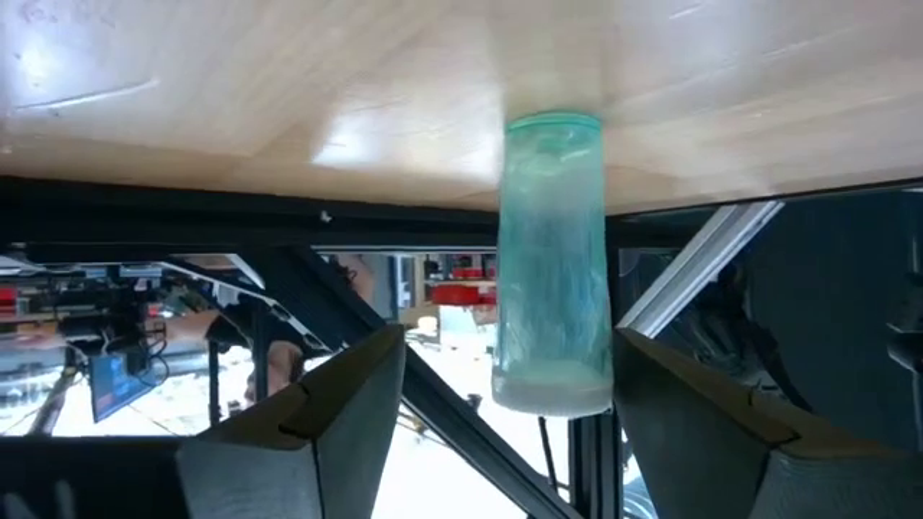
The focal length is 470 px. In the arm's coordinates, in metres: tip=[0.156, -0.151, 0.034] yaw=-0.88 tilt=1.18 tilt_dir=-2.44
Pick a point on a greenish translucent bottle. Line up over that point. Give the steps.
Greenish translucent bottle: at (551, 267)
Spot straight below the gripper: (508, 332)
Gap right in the image ≈ 0.009 m
Gap up in the image ≈ 0.011 m
Image right, in the arm's axes = (cos(yaw), sin(yaw)) = (cos(-0.88), sin(-0.88)) = (0.637, -0.771)
Image up, in the arm's axes = (-sin(yaw), cos(yaw)) = (0.771, 0.637)
Move = gap right · image right + gap up · image up = 0.009 · (0.637, -0.771) + 0.011 · (0.771, 0.637) = (0.014, 0.000) m
Target = tip + move = (0.156, -0.151) + (0.014, 0.000) = (0.170, -0.151) m
Distance to move = √(0.014² + 0.000²) = 0.014 m
Lined up to begin with (within 0.02 m)? 0.014 < 0.02, so yes
